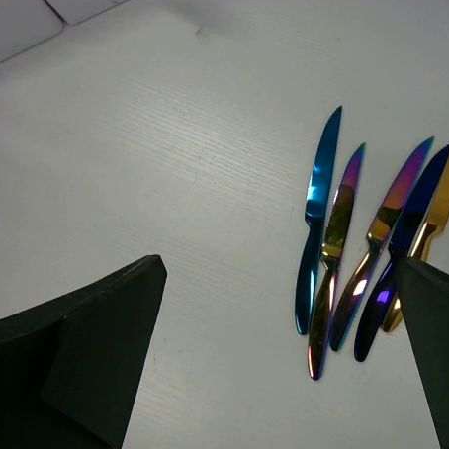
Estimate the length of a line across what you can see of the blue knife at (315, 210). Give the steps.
True span ≈ 20.1 cm
Edge pixels: (297, 332), (329, 118)
Span in the image = √((329 - 297)² + (332 - 118)²) = 216 px
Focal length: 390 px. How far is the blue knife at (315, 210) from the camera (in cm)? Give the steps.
Distance from the camera = focal length × true span / span in the image = 390 × 20.1 / 216 = 36.3 cm
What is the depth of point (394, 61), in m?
0.383
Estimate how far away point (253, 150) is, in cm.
37.3
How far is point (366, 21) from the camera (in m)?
0.393
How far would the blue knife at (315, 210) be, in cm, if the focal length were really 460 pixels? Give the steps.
Distance from the camera = focal length × true span / span in the image = 460 × 20.1 / 216 = 42.8 cm
